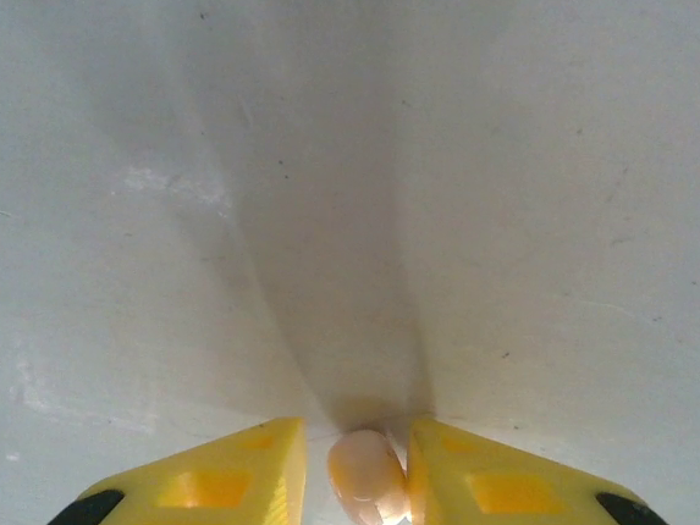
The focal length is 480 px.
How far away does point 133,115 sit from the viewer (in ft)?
0.217

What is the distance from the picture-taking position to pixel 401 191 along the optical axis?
0.228ft

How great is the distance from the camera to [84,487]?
117mm

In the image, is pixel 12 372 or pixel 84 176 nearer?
pixel 84 176

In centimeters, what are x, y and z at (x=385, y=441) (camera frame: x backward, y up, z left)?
(-9.3, -3.5, -0.7)

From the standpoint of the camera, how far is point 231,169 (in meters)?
0.069

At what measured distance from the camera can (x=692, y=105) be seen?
6.0cm

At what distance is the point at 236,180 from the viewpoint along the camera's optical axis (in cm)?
7.0

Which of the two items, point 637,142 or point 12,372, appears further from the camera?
point 12,372

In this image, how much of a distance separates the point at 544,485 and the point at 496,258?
0.109 ft

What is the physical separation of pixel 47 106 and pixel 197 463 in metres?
0.055

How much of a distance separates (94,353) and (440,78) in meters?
0.079

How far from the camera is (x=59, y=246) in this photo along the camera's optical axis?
0.258 ft

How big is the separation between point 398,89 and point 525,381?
0.057 meters

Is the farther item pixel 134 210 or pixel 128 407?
pixel 128 407

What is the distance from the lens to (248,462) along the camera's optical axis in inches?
2.82

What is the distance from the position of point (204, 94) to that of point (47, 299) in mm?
50

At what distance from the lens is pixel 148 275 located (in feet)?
0.264

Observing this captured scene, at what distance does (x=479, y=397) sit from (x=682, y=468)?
1.88 inches

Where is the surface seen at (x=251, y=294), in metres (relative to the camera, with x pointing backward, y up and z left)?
(-0.081, -0.005, 0.017)

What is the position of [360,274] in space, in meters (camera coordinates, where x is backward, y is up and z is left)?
(-0.077, -0.002, -0.002)
